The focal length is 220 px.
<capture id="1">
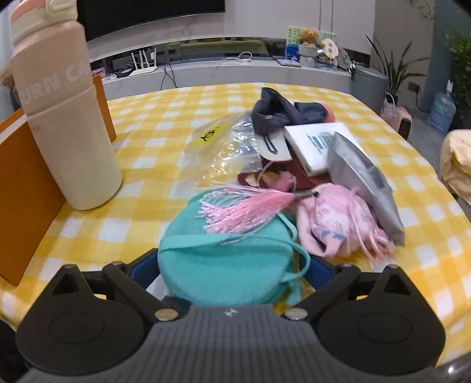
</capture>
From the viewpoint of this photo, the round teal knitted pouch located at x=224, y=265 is twelve centimetres away.
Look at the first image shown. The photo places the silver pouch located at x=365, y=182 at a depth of seventeen centimetres.
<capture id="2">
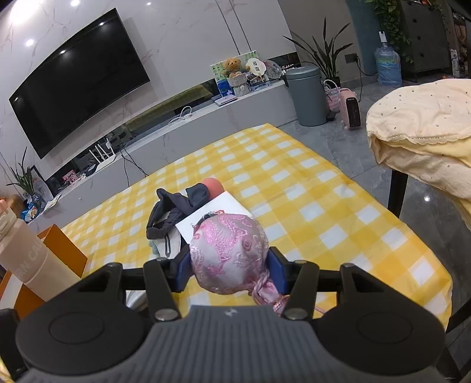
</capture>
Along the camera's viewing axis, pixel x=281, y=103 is one hundred forty-four centimetres out.
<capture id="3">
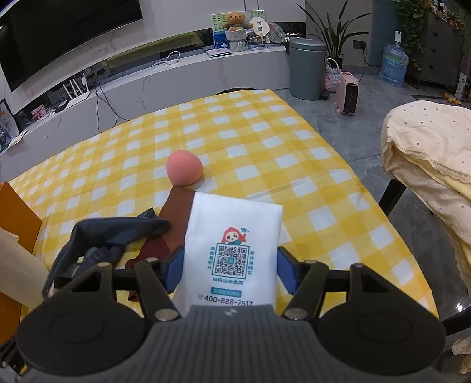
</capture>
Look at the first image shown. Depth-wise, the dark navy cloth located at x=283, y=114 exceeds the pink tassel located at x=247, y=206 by fourteen centimetres.
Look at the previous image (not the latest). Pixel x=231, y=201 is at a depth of thirty-two centimetres.
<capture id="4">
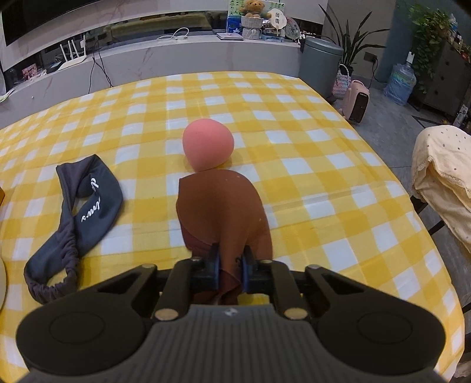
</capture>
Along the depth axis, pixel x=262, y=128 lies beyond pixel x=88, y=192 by eight centimetres.
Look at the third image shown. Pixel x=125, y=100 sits one hundred nineteen centimetres from the camera.
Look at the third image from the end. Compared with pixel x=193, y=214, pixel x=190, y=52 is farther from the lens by one hundred three centimetres.
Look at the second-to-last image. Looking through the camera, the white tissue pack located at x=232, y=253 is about twelve centimetres away.
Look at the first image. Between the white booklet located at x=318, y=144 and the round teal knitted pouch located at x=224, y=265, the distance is nineteen centimetres.
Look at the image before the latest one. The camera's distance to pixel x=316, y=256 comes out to twenty-one centimetres.
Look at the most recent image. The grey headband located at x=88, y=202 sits seventeen centimetres from the camera.
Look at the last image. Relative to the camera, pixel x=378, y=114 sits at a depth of one hundred twenty-six centimetres.
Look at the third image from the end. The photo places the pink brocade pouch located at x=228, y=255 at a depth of eleven centimetres.
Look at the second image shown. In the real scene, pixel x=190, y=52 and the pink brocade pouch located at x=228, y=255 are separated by one hundred sixty-nine centimetres, point to point.
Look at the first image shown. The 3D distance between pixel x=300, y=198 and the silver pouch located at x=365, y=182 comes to six centimetres.
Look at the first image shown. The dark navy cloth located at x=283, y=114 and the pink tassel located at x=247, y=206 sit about nineteen centimetres from each other.
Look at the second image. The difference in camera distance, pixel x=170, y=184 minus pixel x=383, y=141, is seventeen centimetres.
